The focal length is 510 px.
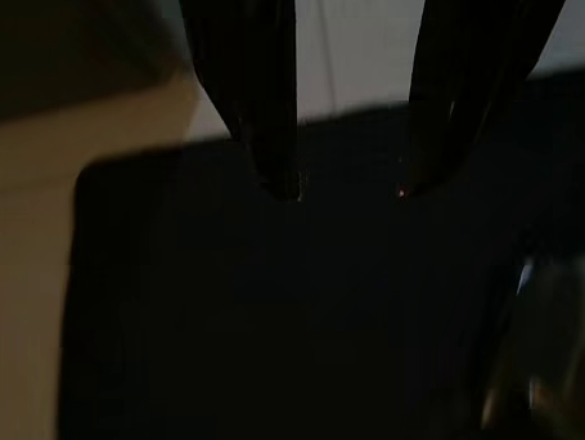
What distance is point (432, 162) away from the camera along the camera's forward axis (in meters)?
0.088

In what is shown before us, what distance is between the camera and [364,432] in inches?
19.81

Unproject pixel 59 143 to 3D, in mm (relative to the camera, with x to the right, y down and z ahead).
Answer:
(-373, -122, 833)

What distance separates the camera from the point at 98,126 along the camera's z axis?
0.823 meters

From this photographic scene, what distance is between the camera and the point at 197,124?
0.768 metres

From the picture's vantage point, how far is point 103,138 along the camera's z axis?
81.5 centimetres

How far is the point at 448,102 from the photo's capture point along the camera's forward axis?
0.259ft

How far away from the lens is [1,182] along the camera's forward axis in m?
0.837

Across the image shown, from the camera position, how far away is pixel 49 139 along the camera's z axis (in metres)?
0.841

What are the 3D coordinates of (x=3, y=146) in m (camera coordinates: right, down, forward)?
(-0.478, -0.121, 0.859)

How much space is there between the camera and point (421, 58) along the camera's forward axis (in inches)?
3.34

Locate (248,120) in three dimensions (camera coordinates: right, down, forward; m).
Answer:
(-0.007, -0.016, 0.081)
